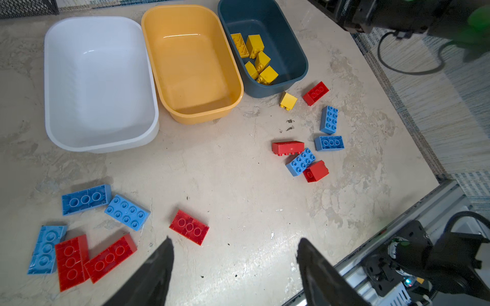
- lateral correction for the yellow brick at 287,101: Right.
- gap fingertips the lone red brick at 189,227: 24.7 cm.
- remaining fingertip advance to the yellow brick at 287,101: 35.9 cm.
